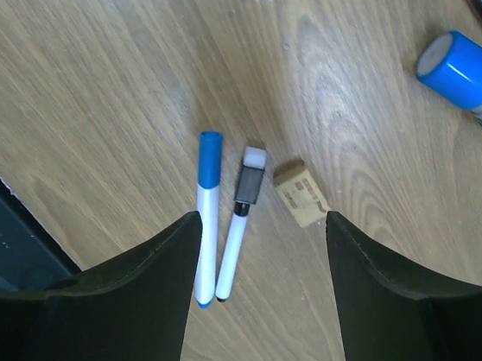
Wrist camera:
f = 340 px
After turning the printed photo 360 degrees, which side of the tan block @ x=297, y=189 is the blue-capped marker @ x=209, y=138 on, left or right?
Left

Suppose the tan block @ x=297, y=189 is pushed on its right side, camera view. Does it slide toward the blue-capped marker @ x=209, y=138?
Yes

